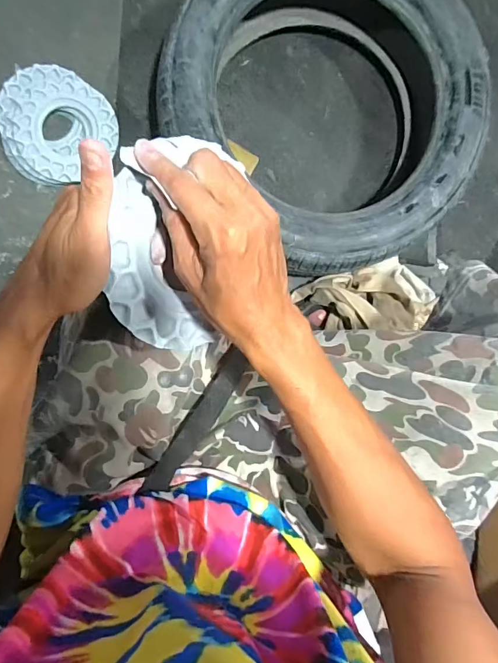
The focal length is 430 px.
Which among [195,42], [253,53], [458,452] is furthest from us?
[253,53]

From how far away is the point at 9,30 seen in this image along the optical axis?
703 millimetres

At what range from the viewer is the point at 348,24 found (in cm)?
78.2

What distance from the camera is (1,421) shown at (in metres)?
0.306

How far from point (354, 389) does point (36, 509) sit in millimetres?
329

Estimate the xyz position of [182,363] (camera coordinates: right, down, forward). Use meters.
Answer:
(-0.063, 0.030, 0.391)

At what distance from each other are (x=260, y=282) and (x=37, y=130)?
0.607m

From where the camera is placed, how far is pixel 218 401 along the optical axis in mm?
439

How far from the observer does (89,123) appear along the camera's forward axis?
70.2cm

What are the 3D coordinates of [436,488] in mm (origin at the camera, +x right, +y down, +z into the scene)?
(162, 138, 389)

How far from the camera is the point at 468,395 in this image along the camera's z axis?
0.380 m

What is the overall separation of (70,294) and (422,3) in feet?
2.422

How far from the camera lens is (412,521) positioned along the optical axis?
1.060ft

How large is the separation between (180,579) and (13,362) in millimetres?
214

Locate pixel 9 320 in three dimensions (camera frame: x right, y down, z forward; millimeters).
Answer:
(-165, -7, 279)

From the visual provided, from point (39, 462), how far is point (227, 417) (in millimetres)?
195

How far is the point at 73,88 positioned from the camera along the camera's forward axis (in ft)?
2.271

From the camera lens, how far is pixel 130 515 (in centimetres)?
36.9

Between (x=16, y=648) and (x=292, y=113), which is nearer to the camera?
(x=16, y=648)

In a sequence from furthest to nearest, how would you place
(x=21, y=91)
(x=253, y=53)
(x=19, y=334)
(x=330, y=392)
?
(x=253, y=53), (x=21, y=91), (x=330, y=392), (x=19, y=334)

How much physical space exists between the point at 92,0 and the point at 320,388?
81.2cm

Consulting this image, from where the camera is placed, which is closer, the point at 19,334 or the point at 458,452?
the point at 19,334
